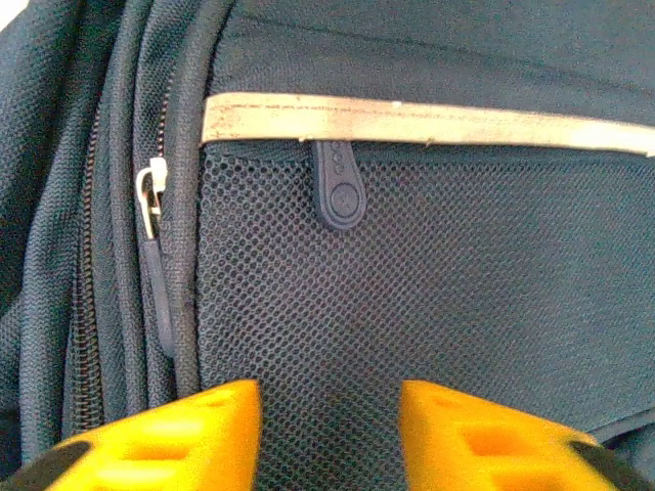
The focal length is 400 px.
am i right that the point at (61, 388) is further from camera than the point at (538, 206)
Answer: No
i need the depth for the point at (599, 80)
In centimetres, please.
Answer: Around 14.1 cm
Locate a zip and estimate the distance from the camera (centimetres). Answer none if you can't see it.
Answer: (150, 199), 9.0 cm
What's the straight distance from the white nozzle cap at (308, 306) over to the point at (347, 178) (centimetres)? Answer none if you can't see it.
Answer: none
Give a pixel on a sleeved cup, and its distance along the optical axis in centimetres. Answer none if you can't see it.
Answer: none
